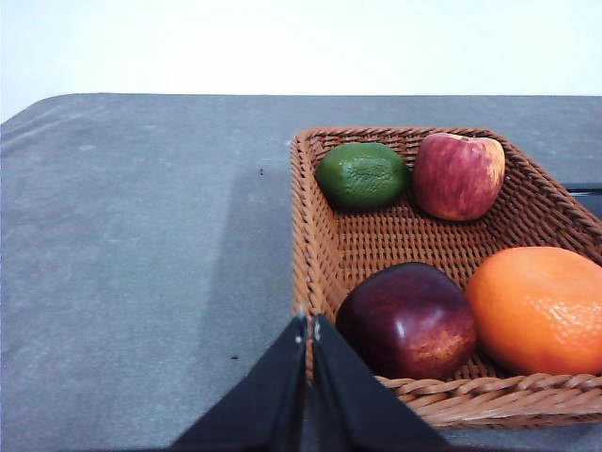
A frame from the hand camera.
Prompt: If only the left half of the picture were kept, would the red-yellow apple located at 458,169 be cropped out?
Response: yes

Prompt: Trimming the picture strip by strip from its top, does the orange fruit located at 533,297 survive longer than the green lime-like fruit located at 360,176?
Response: yes

Prompt: Starting at the orange fruit located at 533,297 in the picture, which direction, left or right, leads horizontally to the green lime-like fruit located at 360,176?
Response: left

Prompt: A helper must lay a rope straight from the camera to one object. Which requires the longest rope, the green lime-like fruit located at 360,176 or the orange fruit located at 533,297?
Response: the green lime-like fruit

